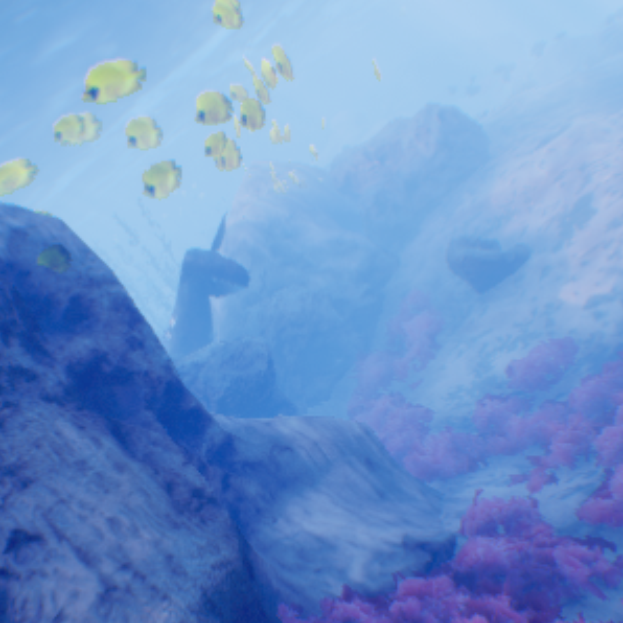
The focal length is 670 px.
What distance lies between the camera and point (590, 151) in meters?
19.4

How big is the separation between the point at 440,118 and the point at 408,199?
295 centimetres

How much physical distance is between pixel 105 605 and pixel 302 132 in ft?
226

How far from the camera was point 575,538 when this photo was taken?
26.8ft

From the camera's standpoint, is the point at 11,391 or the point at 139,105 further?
the point at 139,105

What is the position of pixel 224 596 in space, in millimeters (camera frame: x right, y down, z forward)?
(-821, 2697, 5903)

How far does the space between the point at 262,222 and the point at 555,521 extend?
1791cm

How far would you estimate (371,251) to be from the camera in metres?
24.1

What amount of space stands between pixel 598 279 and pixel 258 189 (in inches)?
662

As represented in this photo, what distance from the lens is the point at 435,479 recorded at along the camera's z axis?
12980mm

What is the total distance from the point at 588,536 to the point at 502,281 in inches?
456

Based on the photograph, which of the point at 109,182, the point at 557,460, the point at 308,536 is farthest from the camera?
the point at 109,182

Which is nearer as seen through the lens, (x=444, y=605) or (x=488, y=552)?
(x=444, y=605)

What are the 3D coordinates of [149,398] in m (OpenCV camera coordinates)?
(-2.14, 1.16, 8.49)

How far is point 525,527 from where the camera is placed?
8.14 meters

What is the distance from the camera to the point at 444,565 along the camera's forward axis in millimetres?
7750

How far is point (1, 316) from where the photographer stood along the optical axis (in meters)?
6.69

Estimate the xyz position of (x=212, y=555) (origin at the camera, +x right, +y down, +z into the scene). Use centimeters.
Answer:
(-95, 232, 598)

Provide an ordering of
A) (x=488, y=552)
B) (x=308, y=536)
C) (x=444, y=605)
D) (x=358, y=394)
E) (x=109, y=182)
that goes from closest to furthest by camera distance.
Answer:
(x=444, y=605)
(x=488, y=552)
(x=308, y=536)
(x=358, y=394)
(x=109, y=182)

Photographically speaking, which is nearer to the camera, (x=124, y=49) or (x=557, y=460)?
(x=557, y=460)

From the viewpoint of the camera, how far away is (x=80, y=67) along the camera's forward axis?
28822 mm

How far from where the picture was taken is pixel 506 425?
44.2 ft

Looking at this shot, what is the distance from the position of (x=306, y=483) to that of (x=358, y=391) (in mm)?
9633
